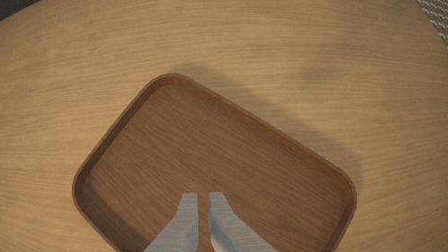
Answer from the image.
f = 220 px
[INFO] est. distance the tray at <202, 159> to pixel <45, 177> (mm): 228
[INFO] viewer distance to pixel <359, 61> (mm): 299
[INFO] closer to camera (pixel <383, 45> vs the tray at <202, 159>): tray at <202, 159>
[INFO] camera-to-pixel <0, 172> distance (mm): 237
